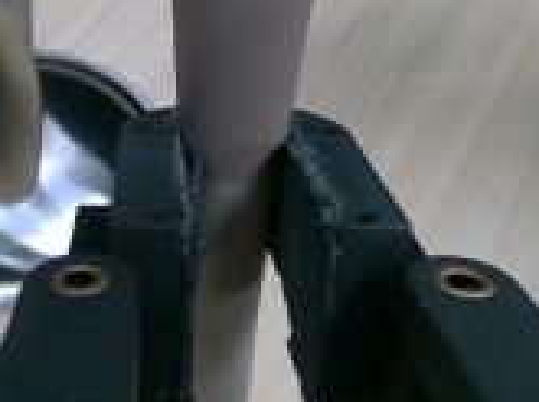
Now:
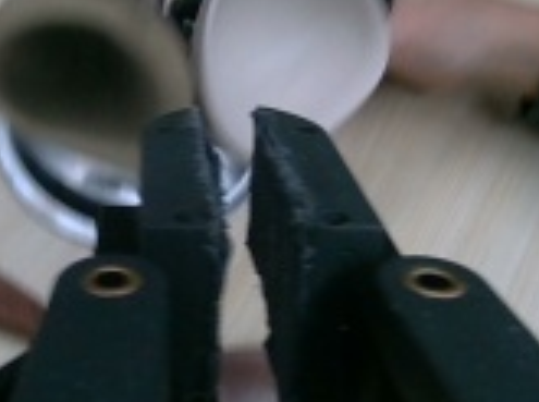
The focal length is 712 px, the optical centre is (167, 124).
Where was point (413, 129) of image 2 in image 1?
hidden
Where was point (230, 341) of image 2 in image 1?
out of view
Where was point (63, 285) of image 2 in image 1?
on the gripper
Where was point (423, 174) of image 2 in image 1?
hidden
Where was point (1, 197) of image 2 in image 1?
out of view
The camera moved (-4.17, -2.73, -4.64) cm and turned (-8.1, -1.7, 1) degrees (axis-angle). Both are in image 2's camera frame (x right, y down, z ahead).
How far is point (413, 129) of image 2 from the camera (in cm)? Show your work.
Same point in image 1: hidden, so can't triangulate
Estimated depth ≈ 39.6 cm
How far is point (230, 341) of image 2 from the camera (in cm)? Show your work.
Same point in image 1: out of view, so can't triangulate
Estimated depth ≈ 32.3 cm
